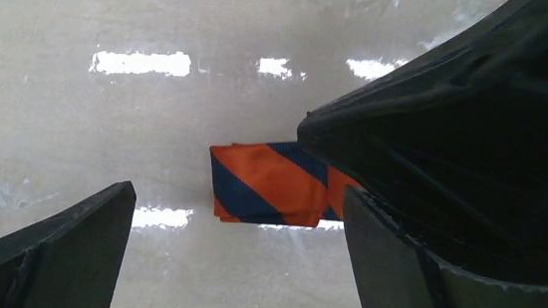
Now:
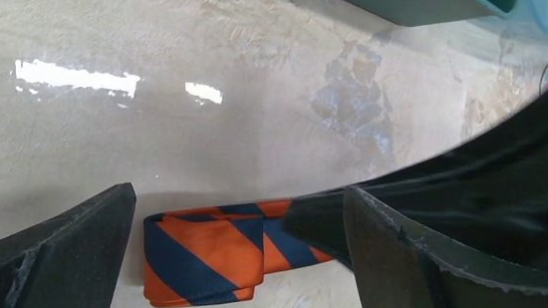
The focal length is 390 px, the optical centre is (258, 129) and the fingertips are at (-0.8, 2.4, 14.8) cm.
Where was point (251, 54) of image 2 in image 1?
[339, 4]
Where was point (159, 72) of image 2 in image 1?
[236, 36]
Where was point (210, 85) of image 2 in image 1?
[291, 42]
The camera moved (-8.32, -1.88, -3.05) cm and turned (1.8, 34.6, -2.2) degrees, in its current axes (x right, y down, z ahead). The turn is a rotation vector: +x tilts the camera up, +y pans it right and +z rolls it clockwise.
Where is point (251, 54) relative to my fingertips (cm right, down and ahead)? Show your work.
Match in image 1: (339, 4)
Lens distortion: small
With the camera's turn undone = (339, 4) rotated by (-1.8, -34.6, 2.2) degrees = (99, 9)
Parallax in x = 99 − 251 = -152 px
Pixels from centre = 99 − 258 = -159 px
Depth = (focal length × move right − pixels from centre × move ahead) / parallax = (390 × (-8.32) − (-159) × (-3.05)) / (-152) = (-3244.8 − 484.95) / (-152) = -3729.75 / (-152) = 24.5 cm
Right of the camera = (x − centre x) × depth / focal length = (251 − 258) × 24.5 / 390 = -0.4 cm
Down from the camera = (y − centre y) × depth / focal length = (54 − 129) × 24.5 / 390 = -4.7 cm
Offset = (right, down, depth) − fingertips = (-0.4, -4.7, 24.5) − (-0.8, 2.4, 14.8) = (0.4, -7.1, 9.7) cm
Between the fingers? no
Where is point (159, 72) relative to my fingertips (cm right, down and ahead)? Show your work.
Match in image 1: (236, 36)
Lens distortion: small
With the camera's turn undone = (236, 36) rotated by (-1.8, -34.6, 2.2) degrees = (-38, 21)
Parallax in x = -38 − 159 = -197 px
Pixels from centre = -38 − 258 = -296 px
Depth = (focal length × move right − pixels from centre × move ahead) / parallax = (390 × (-8.32) − (-296) × (-3.05)) / (-197) = (-3244.8 − 902.8) / (-197) = -4147.6 / (-197) = 21.1 cm
Right of the camera = (x − centre x) × depth / focal length = (159 − 258) × 21.1 / 390 = -5.4 cm
Down from the camera = (y − centre y) × depth / focal length = (72 − 129) × 21.1 / 390 = -3.1 cm
Offset = (right, down, depth) − fingertips = (-5.4, -3.1, 21.1) − (-0.8, 2.4, 14.8) = (-4.6, -5.5, 6.3) cm
Between the fingers? no
